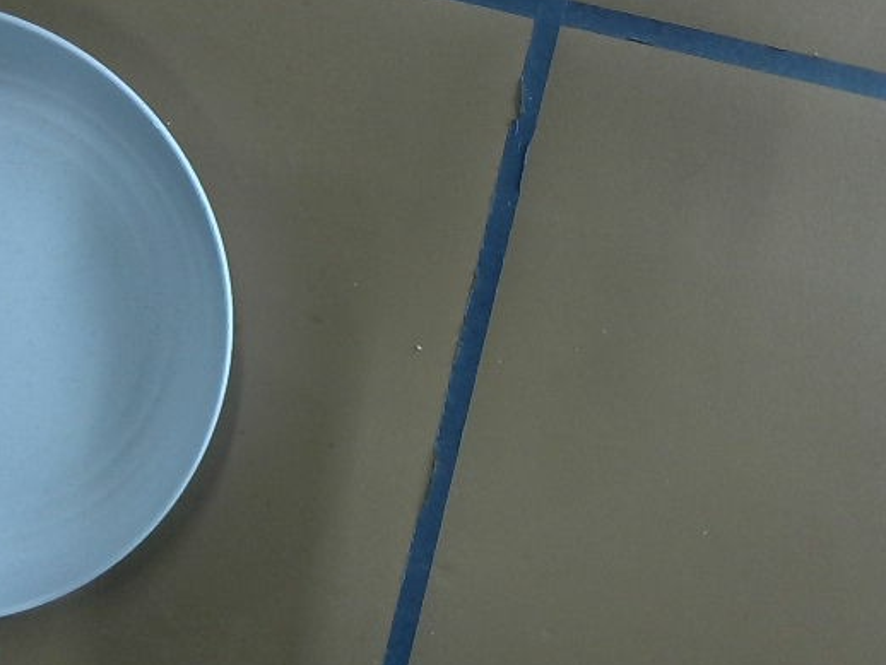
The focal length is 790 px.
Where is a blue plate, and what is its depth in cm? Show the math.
Location: (41, 318)
Edge pixels: (68, 43), (68, 592)
Apparent size = 592 - 43 = 549 px
True size: about 20.3 cm
Distance = focal length * true size / apparent size = 790 * 20.3 / 549 = 29.2 cm
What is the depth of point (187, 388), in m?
0.301
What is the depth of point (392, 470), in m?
0.318
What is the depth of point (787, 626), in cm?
32.2
